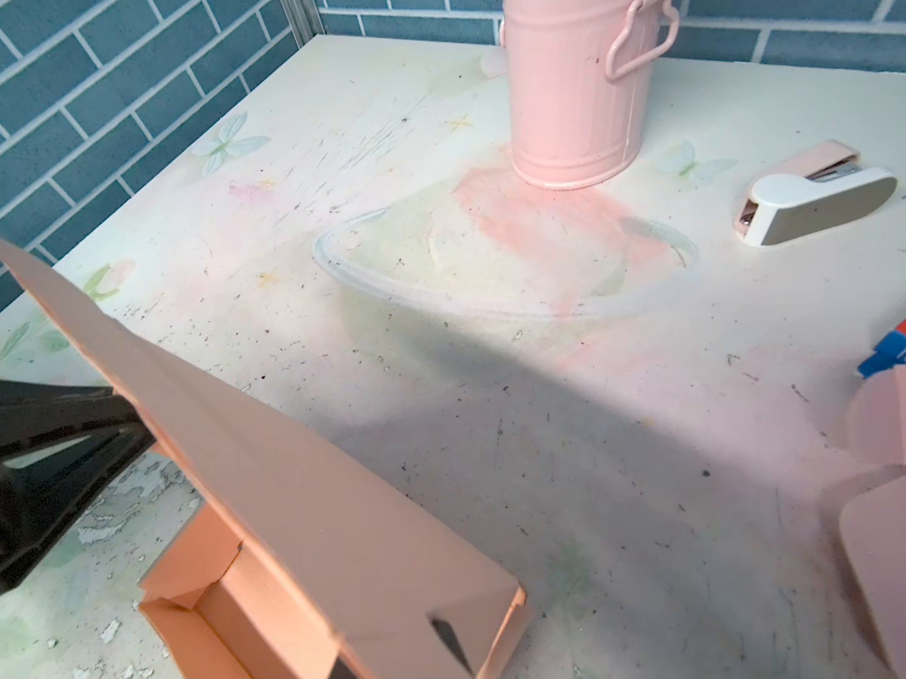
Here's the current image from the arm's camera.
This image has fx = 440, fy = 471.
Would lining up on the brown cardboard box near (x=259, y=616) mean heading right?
No
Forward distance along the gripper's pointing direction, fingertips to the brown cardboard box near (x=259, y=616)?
9.7 cm
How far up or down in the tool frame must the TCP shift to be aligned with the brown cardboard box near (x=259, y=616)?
11.5 cm down
